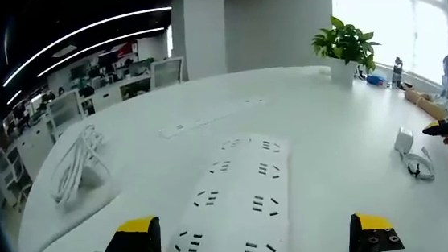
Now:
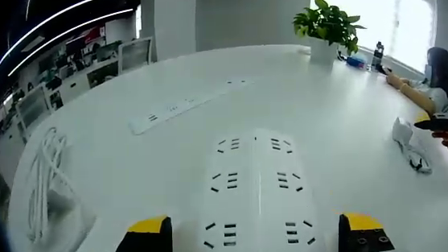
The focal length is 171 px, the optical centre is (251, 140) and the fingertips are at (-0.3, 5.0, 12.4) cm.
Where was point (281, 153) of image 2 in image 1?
[268, 151]
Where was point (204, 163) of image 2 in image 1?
[212, 160]
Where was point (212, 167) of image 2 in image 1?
[213, 158]
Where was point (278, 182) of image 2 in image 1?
[258, 169]
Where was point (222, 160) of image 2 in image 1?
[221, 154]
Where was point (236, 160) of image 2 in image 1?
[231, 154]
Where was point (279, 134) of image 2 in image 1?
[272, 139]
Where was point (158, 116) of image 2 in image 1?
[185, 125]
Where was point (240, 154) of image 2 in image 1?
[235, 150]
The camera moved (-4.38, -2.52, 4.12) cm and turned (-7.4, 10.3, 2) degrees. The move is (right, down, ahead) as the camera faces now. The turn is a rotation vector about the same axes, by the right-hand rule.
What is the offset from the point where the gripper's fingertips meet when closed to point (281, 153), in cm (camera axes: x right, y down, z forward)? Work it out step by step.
In image 1: (268, 151)
Lens distortion: small
Without the rotation = (268, 151) rotated by (7.4, -10.3, -2) degrees = (237, 129)
Disparity in x = 237 - 281 = -44 px
Pixels from centre = 237 - 251 = -14 px
Depth = (focal length * move right - pixels from centre * move ahead) / disparity = (171 * (-4.38) - (-14) * 4.12) / (-44) = (-748.98 - (-57.68)) / (-44) = -691.3 / (-44) = 15.7 cm
Right of the camera = (x - centre x) * depth / focal length = (281 - 251) * 15.7 / 171 = 2.8 cm
Down from the camera = (y - centre y) * depth / focal length = (153 - 140) * 15.7 / 171 = 1.2 cm
From the fingertips = (right, down, depth) - fingertips = (2.8, 1.2, 15.7) - (-0.3, 5.0, 12.4) = (3.1, -3.8, 3.3) cm
If I closed now, would that point be between the fingertips? no
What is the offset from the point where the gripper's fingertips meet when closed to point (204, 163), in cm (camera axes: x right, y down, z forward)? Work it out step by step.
In image 1: (212, 160)
Lens distortion: small
Without the rotation = (212, 160) rotated by (7.4, -10.3, -2) degrees = (179, 140)
Disparity in x = 179 - 204 = -25 px
Pixels from centre = 179 - 251 = -72 px
Depth = (focal length * move right - pixels from centre * move ahead) / disparity = (171 * (-4.38) - (-72) * 4.12) / (-25) = (-748.98 - (-296.64)) / (-25) = -452.34 / (-25) = 18.1 cm
Right of the camera ~ -5.2 cm
Down from the camera ~ 2.6 cm
From the fingertips = (right, down, depth) - fingertips = (-5.2, 2.6, 18.1) - (-0.3, 5.0, 12.4) = (-4.9, -2.4, 5.7) cm
If I closed now, would that point be between the fingertips? no
